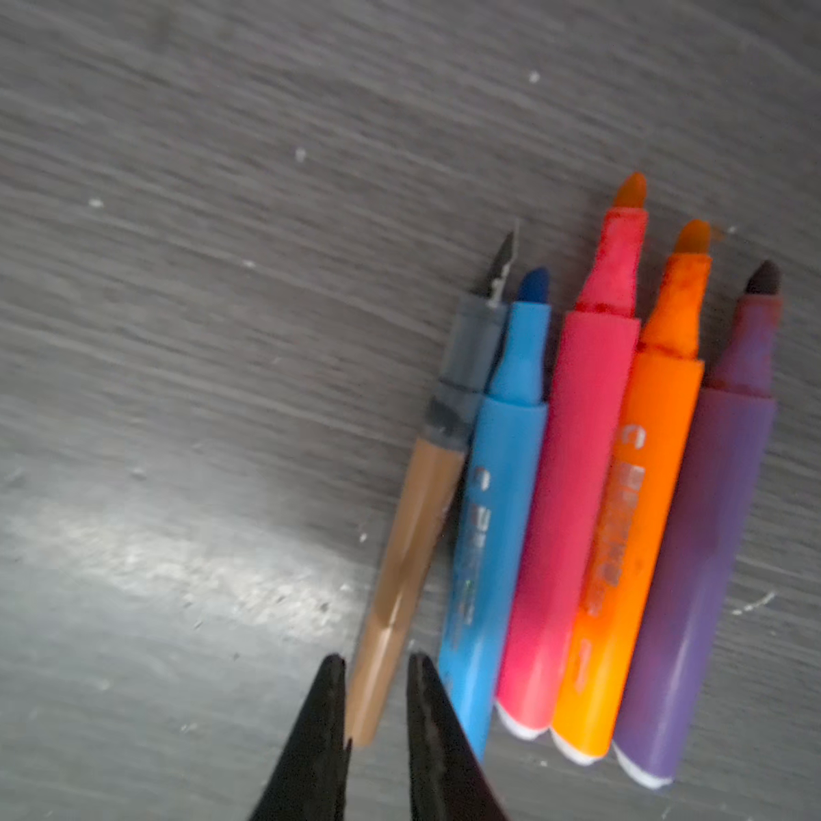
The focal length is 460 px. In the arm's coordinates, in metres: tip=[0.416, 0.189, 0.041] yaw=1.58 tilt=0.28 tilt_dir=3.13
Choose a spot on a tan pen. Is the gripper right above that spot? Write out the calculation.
Tan pen: at (412, 527)
Going straight down, the gripper lands at: (390, 626)
Gap right in the image ≈ 0.005 m
Gap up in the image ≈ 0.023 m
Image right, in the arm's axes = (cos(yaw), sin(yaw)) = (cos(1.58), sin(1.58)) = (-0.009, 1.000)
Image up, in the arm's axes = (-sin(yaw), cos(yaw)) = (-1.000, -0.009)
Move = gap right × image right + gap up × image up = 0.005 × (-0.009, 1.000) + 0.023 × (-1.000, -0.009) = (-0.023, 0.005) m
New position = tip + move = (0.416, 0.189) + (-0.023, 0.005) = (0.393, 0.194) m
Length of the move = √((-0.023)² + 0.005²) = 0.024 m
Lined up (within 0.02 m)? 0.024 ≥ 0.02, so no
